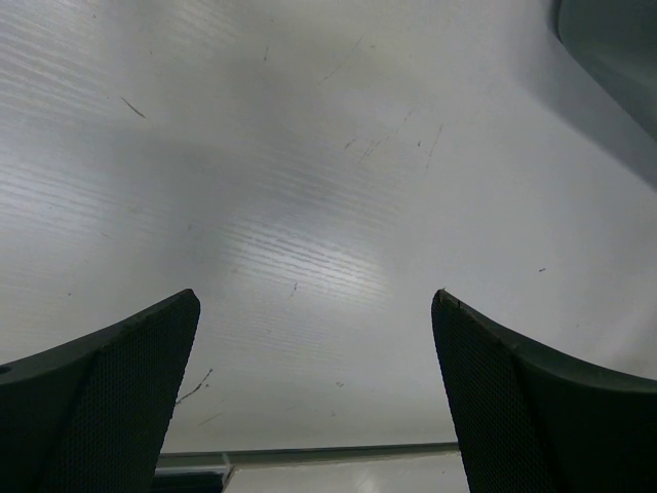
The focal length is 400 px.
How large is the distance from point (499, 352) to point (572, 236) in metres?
0.34

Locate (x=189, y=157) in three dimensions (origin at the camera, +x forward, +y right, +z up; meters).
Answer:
(0.207, -0.072, 0.048)

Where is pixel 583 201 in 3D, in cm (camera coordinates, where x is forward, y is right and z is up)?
(35.2, 22.5, 4.3)

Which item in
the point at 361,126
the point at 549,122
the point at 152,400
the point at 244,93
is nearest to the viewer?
the point at 152,400

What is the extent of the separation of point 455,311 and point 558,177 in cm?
26.3

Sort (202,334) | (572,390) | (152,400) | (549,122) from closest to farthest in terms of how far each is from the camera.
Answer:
(572,390) → (152,400) → (202,334) → (549,122)

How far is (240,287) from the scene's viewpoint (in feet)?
0.85

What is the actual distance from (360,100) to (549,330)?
14.18 inches

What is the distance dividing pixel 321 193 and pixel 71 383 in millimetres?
187

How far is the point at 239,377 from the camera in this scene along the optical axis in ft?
0.98

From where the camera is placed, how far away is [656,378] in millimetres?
670

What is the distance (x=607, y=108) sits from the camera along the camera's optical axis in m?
0.30

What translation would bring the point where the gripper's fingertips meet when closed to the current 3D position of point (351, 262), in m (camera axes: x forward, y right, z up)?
(0.135, 0.022, 0.008)

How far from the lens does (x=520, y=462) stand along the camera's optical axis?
0.08 m

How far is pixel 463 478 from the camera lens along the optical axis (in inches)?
21.78

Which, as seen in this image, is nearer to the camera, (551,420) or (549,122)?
(551,420)

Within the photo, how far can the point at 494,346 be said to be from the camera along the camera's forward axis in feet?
0.30

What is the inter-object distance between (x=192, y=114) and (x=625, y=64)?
9.06 inches

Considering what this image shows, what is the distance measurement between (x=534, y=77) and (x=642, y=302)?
1.295ft

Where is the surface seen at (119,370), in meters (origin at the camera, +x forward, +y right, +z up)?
(0.094, -0.049, -0.028)

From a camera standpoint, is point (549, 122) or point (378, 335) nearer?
point (549, 122)

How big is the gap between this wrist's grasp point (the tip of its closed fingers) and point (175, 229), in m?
0.11

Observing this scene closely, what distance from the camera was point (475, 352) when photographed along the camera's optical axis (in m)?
0.10

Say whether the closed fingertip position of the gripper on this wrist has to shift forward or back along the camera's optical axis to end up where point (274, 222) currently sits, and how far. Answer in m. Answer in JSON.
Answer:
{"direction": "forward", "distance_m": 0.095}

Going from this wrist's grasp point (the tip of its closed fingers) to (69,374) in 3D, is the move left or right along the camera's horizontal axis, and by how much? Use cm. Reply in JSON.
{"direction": "left", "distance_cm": 4.3}

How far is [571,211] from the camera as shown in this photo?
0.35m

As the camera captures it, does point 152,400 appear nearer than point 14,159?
Yes
